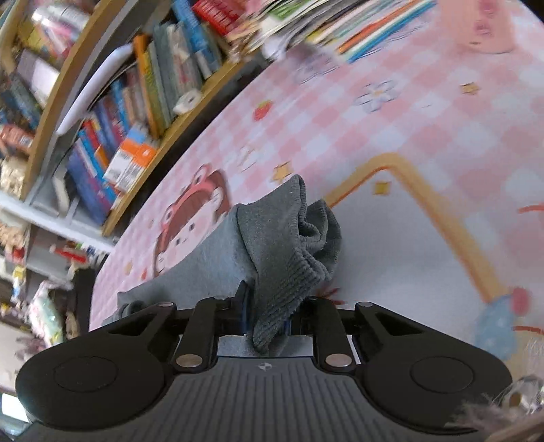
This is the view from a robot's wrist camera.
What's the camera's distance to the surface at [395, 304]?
0.134 m
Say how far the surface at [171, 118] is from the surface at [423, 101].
0.499 m
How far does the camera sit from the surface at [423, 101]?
0.162 m
